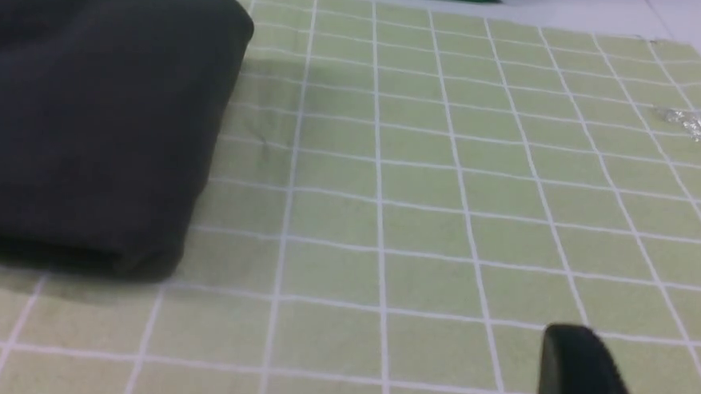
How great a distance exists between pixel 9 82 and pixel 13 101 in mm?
16

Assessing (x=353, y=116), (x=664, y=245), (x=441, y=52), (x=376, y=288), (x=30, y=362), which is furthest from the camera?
(x=441, y=52)

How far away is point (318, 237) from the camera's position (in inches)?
14.03

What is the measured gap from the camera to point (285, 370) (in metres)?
0.29

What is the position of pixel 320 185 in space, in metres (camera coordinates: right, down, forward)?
(-0.016, -0.006, 0.390)

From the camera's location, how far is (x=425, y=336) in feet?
1.03

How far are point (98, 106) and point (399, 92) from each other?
20.1 centimetres

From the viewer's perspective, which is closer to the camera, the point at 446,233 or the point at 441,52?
the point at 446,233

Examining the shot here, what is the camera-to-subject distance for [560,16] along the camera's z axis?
25.09 inches

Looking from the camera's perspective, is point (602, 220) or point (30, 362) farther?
point (602, 220)

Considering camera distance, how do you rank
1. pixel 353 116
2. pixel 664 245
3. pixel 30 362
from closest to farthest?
pixel 30 362
pixel 664 245
pixel 353 116

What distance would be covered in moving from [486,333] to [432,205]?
0.295ft

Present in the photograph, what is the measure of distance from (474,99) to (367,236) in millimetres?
174

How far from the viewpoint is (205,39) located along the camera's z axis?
0.41 meters

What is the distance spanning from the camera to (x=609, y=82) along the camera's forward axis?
0.54 m

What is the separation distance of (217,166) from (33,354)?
14.0 centimetres

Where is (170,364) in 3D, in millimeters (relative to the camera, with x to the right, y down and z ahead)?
(-69, 65, 287)

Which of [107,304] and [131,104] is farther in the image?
[131,104]

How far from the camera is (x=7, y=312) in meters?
0.30

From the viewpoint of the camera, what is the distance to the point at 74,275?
12.48 inches

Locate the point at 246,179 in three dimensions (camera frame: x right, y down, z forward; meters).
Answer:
(-0.054, -0.009, 0.385)

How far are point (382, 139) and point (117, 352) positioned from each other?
0.672 ft

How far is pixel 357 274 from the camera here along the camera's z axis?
0.34m
